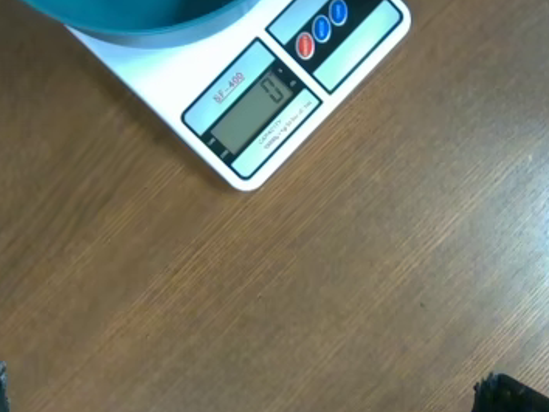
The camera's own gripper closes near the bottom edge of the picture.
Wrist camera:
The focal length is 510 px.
tcp to the red round button seen at [306, 42] along the approach axis, how far
(Unit: centimeters)
Answer:
24.6
The red round button seen at [306, 42], left or right of the fingertips, and how much (centimeters)? Positive means right.
Answer:
+3.5
If I want the jaws centered on the scale seen at [244, 87] vertically in the wrist view, how far up or down do I go (centimeters)? Use signs: + is up.
Answer:
+1.1
how far forward along the tool axis is the scale seen at [244, 87] relative to the finger tips
(Unit: centimeters)
Answer:
23.3
